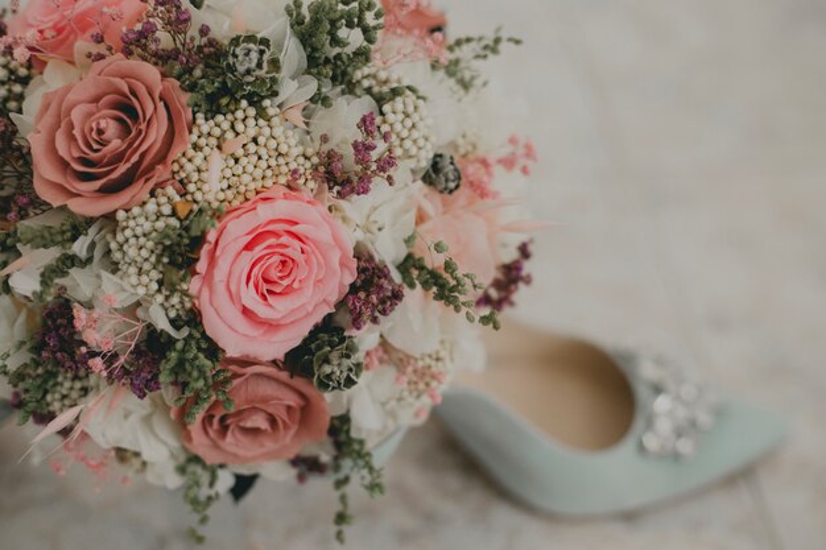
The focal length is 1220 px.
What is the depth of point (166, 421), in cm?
46.1
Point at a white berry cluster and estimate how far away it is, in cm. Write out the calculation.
Position in the image: (246, 157)
Opposite edges: (173, 169), (310, 148)
Apparent size = sqrt((310 - 173)^2 + (169 - 148)^2) = 139 px
Real size: about 4.9 cm
Depth = focal length * real size / apparent size = 1220 * 4.9 / 139 = 43.0 cm
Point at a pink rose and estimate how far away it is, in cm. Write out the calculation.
Position in the image: (272, 273)
Opposite edges: (218, 344), (322, 206)
Apparent size = sqrt((322 - 218)^2 + (344 - 206)^2) = 173 px
Real size: about 6.0 cm
Depth = focal length * real size / apparent size = 1220 * 6.0 / 173 = 42.3 cm
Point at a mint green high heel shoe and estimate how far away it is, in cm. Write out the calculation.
Position in the image: (598, 426)
Opposite edges: (442, 405), (772, 447)
Apparent size = sqrt((772 - 442)^2 + (447 - 405)^2) = 333 px
Real size: about 16.9 cm
Depth = focal length * real size / apparent size = 1220 * 16.9 / 333 = 61.9 cm
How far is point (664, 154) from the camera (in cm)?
81.1
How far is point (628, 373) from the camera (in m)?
0.625
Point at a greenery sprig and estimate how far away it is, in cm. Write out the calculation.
Position in the image: (351, 468)
Opposite edges: (343, 542), (349, 416)
Apparent size = sqrt((349 - 343)^2 + (542 - 416)^2) = 126 px
Real size: about 5.1 cm
Depth = focal length * real size / apparent size = 1220 * 5.1 / 126 = 49.4 cm
